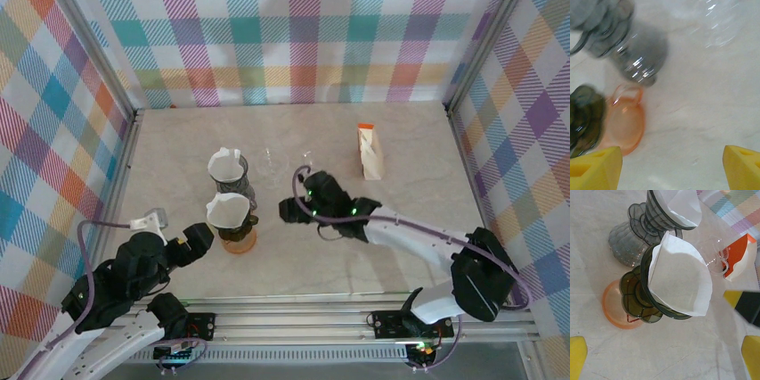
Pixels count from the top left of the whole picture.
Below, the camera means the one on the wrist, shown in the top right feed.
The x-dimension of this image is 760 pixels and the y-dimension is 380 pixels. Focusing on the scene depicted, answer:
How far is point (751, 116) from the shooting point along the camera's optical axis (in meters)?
0.196

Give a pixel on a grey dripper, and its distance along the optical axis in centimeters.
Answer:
(629,43), 21.0 centimeters

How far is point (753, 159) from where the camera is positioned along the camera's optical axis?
0.070m

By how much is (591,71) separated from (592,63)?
0.022 metres

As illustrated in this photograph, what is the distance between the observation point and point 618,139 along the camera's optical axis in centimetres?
28.3

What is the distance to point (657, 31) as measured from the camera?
1.001ft

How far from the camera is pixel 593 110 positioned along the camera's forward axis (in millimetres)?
196

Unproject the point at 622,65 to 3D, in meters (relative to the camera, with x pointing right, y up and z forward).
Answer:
(-0.063, 0.044, 0.231)

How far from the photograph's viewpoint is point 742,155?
0.074m

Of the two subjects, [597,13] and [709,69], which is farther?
[709,69]

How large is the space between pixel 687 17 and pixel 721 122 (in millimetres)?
195

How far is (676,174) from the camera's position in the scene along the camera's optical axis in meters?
0.221

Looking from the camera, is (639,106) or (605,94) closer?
(639,106)

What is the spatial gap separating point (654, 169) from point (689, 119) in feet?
0.310

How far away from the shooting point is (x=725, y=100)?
8.48 inches

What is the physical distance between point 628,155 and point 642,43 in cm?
18.5

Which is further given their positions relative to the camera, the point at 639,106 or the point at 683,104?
the point at 639,106

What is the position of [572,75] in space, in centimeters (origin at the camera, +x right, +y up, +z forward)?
(-23.7, 5.0, 40.2)
